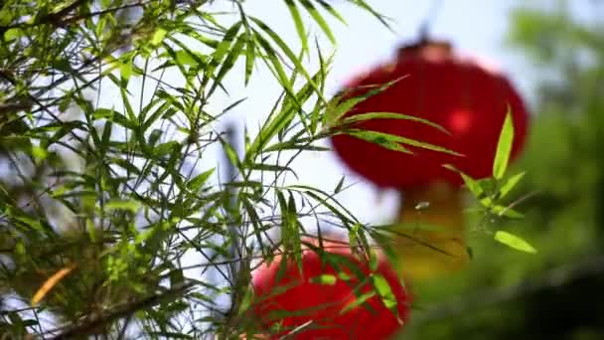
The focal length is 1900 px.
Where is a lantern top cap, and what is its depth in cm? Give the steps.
Pixel: (425, 46)
Edge pixels: (398, 48), (452, 45)
Size in the image = √((452 − 398)² + (48 − 45)²) = 54 px
Real size ≈ 11.4 cm
Distance from the camera = focal length × real size / size in the image = 1900 × 11.4 / 54 = 401.1 cm
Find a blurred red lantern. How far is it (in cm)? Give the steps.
Pixel: (423, 169)
Edge pixels: (421, 274), (441, 42)
Size in the image = √((441 − 421)² + (274 − 42)²) = 233 px
Real size ≈ 47.0 cm
Distance from the camera = focal length × real size / size in the image = 1900 × 47.0 / 233 = 383.3 cm
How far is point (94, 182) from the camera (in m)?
2.188
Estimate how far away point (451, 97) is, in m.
3.811
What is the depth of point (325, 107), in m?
2.303
